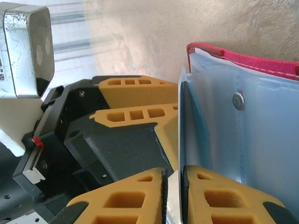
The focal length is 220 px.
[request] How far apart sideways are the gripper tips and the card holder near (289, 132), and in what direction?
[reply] 3.7 centimeters to the right, approximately.
